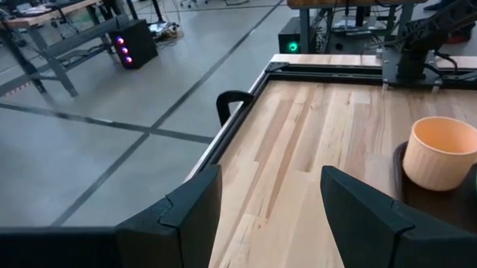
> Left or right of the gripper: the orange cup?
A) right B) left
A
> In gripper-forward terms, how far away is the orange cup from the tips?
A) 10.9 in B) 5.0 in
A
